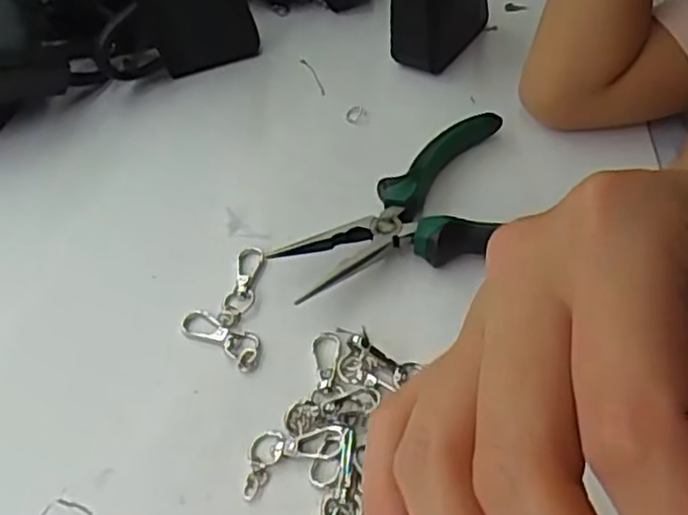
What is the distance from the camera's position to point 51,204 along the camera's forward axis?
410 millimetres

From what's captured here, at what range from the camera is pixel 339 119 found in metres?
0.420

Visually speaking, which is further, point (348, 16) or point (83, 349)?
point (348, 16)

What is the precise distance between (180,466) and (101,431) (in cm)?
3.9

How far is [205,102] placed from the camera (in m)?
0.443

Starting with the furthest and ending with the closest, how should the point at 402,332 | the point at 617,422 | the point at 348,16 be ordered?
1. the point at 348,16
2. the point at 402,332
3. the point at 617,422

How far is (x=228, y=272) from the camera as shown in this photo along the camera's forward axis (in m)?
0.349

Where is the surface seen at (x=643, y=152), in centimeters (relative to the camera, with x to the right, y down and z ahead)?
(17.1, -6.0, 38.0)

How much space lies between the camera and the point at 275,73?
1.491 ft

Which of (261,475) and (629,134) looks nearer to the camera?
(261,475)

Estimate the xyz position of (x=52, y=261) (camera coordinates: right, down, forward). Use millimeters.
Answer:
(-149, 1, 378)

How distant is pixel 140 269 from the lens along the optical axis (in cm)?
36.2

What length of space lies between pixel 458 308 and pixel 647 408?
0.722 feet

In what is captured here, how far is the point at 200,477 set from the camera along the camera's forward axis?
0.943ft

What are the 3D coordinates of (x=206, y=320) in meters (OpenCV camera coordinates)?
(-0.062, 0.029, 0.332)

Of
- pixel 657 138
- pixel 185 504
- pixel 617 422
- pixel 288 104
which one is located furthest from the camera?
pixel 288 104

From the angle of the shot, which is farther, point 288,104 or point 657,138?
point 288,104

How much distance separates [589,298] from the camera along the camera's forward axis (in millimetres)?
118

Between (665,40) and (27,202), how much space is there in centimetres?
36.2

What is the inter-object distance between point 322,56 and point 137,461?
0.913 ft

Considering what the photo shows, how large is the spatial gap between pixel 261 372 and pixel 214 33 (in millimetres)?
238

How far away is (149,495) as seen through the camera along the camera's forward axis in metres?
0.285

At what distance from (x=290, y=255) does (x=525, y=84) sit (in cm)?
16.8
